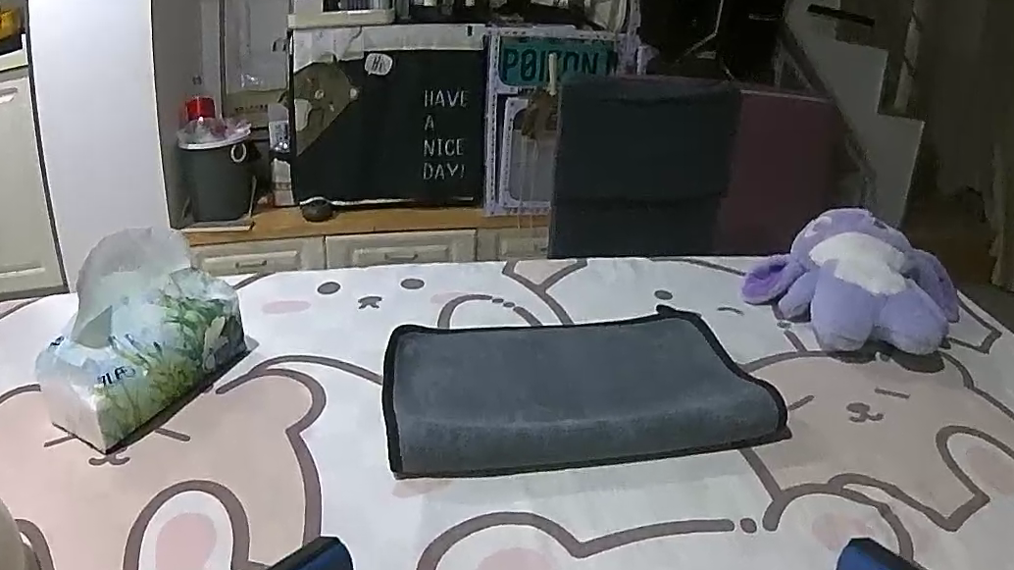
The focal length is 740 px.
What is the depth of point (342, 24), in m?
1.966
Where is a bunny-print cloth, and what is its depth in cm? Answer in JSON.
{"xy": [596, 541], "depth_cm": 47.0}
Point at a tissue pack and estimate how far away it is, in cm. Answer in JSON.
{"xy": [140, 349], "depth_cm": 49.0}
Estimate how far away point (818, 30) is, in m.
2.195
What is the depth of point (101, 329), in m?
0.476
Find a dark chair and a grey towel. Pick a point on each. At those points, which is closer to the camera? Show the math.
Dark chair: at (645, 168), depth ≈ 144.7 cm
Grey towel: at (567, 393), depth ≈ 59.0 cm
Depths: 59.0 < 144.7
Closer: grey towel
